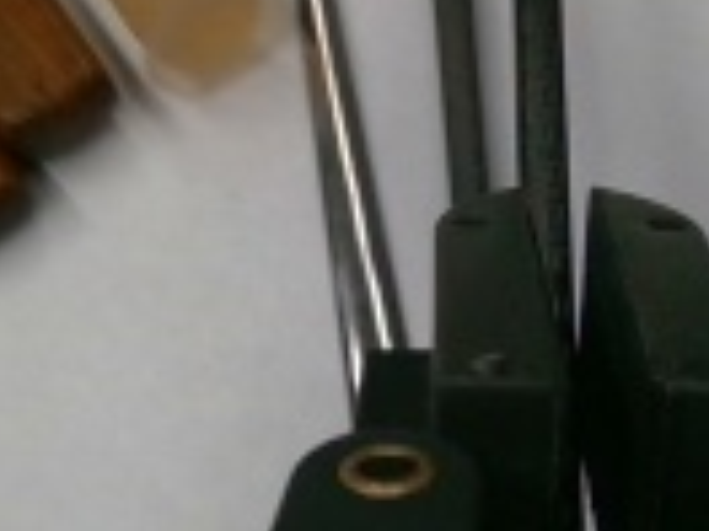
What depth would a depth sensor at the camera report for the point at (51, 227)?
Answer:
approx. 6.2 inches
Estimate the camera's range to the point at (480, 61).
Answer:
approx. 6.3 inches
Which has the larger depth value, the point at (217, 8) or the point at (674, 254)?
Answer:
the point at (217, 8)
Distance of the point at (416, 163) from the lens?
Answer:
approx. 6.1 inches
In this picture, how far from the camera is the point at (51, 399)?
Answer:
approx. 5.8 inches
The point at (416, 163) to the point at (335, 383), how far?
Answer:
approx. 1.3 inches
